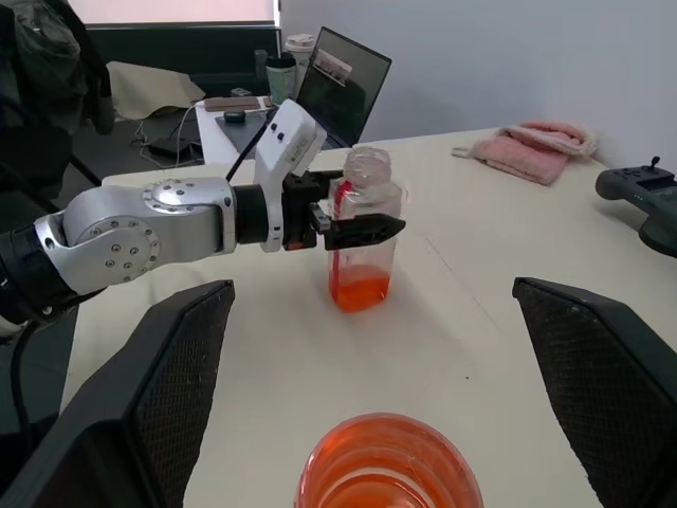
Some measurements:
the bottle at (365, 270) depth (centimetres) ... 37.8
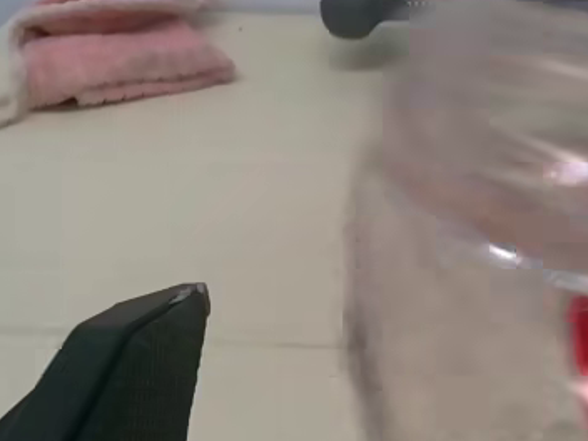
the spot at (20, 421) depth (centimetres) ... 6.7
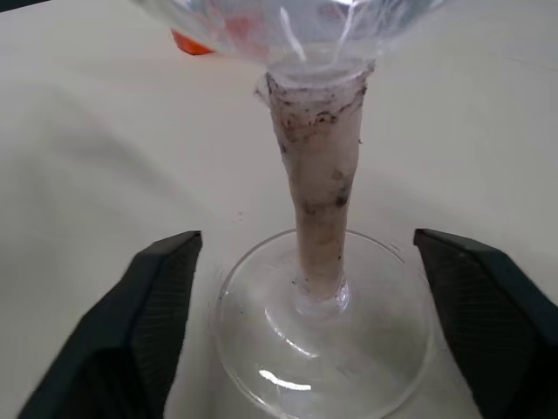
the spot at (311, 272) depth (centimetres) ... 9.6
